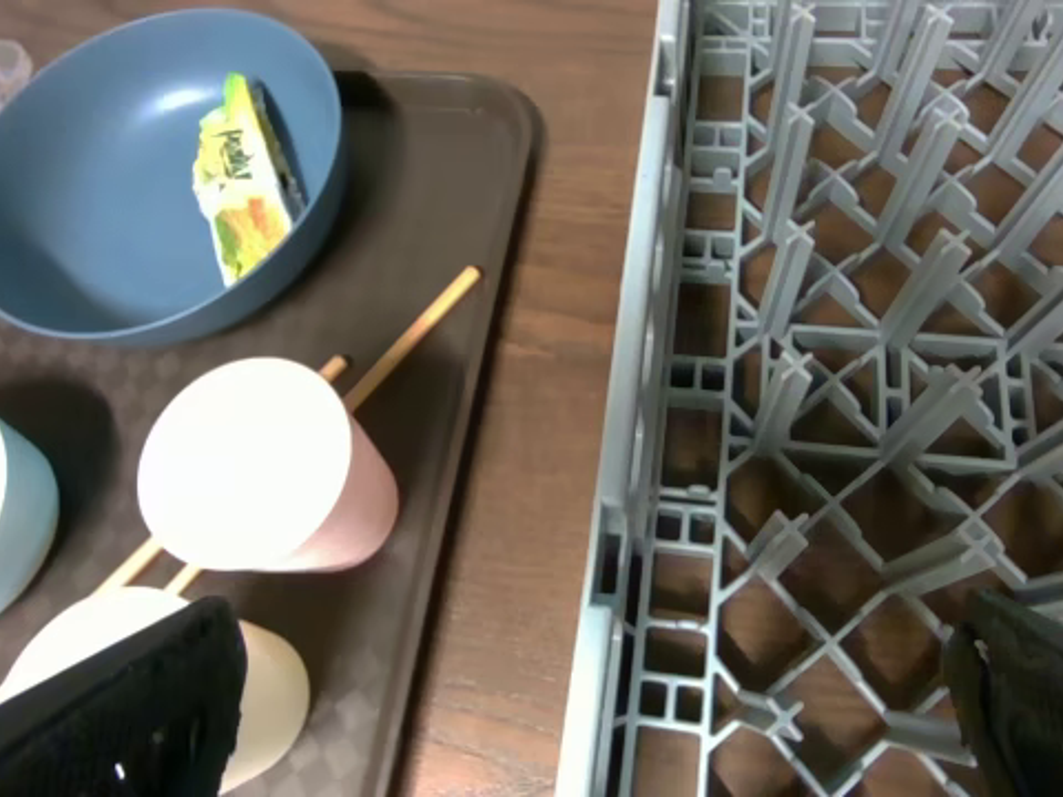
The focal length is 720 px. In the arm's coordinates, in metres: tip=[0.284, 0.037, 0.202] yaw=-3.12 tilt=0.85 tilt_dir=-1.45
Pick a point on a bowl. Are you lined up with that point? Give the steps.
Bowl: at (85, 251)
Spot straight below the gripper: (640, 693)
Gap right in the picture ≈ -0.298 m
Gap up in the picture ≈ 0.220 m
Picture right, in the arm's axes = (cos(yaw), sin(yaw)) = (cos(-3.12), sin(-3.12)) = (-1.000, -0.022)
Picture up, in the arm's axes = (-sin(yaw), cos(yaw)) = (0.022, -1.000)
Move = gap right · picture right + gap up · picture up = -0.298 · (-1.000, -0.022) + 0.220 · (0.022, -1.000) = (0.303, -0.213) m
New position = tip + move = (0.284, 0.037) + (0.303, -0.213) = (0.587, -0.176) m
Distance to move = √(0.303² + (-0.213)²) = 0.370 m
Lined up (within 0.02 m)? 0.370 ≥ 0.02, so no
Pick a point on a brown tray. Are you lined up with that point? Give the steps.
Brown tray: at (439, 125)
Spot straight below the gripper: (640, 693)
Gap right in the picture ≈ -0.108 m
Gap up in the picture ≈ 0.296 m
Picture right, in the arm's axes = (cos(yaw), sin(yaw)) = (cos(-3.12), sin(-3.12)) = (-1.000, -0.022)
Picture up, in the arm's axes = (-sin(yaw), cos(yaw)) = (0.022, -1.000)
Move = gap right · picture right + gap up · picture up = -0.108 · (-1.000, -0.022) + 0.296 · (0.022, -1.000) = (0.115, -0.294) m
New position = tip + move = (0.284, 0.037) + (0.115, -0.294) = (0.399, -0.257) m
Distance to move = √(0.115² + (-0.294)²) = 0.316 m
Lined up (within 0.02 m)? 0.316 ≥ 0.02, so no
